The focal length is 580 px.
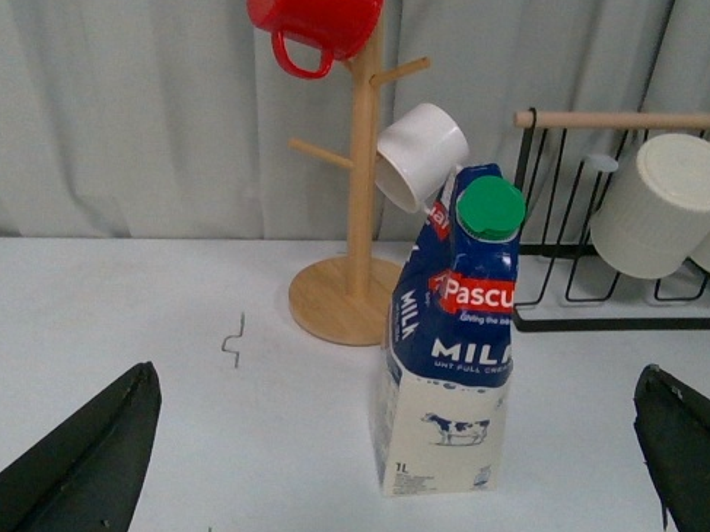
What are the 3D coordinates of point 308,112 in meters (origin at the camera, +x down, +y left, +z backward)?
(-0.139, 0.042, -0.522)

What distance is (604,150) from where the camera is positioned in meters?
0.558

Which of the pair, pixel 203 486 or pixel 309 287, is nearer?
pixel 203 486

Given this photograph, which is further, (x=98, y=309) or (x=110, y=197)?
(x=110, y=197)

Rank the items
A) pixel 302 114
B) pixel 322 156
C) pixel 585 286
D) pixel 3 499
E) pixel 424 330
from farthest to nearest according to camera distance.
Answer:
1. pixel 585 286
2. pixel 302 114
3. pixel 322 156
4. pixel 424 330
5. pixel 3 499

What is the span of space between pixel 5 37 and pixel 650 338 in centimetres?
61.2

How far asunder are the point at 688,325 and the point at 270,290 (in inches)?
15.12

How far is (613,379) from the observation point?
0.475 m

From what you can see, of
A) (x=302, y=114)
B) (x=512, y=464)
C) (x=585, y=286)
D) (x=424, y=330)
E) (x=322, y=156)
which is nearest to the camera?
(x=424, y=330)

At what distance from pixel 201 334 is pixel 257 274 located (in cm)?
10.0

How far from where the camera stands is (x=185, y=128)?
533 mm

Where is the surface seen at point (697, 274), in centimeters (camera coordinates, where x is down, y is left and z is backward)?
(0.8, -33.9, -58.5)

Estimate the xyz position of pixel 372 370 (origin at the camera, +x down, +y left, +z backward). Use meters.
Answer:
(0.084, -0.014, -0.473)

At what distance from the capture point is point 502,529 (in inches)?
14.15

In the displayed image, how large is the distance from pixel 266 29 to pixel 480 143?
10.37 inches

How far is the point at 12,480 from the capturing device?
7.0cm

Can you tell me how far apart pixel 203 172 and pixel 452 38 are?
0.867 feet

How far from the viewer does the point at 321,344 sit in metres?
0.496

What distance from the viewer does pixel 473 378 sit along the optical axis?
0.988ft

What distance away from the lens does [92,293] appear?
0.545 meters

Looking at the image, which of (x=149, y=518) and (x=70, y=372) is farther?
(x=70, y=372)

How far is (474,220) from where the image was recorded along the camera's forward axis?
0.895 ft

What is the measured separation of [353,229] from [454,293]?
0.223 meters
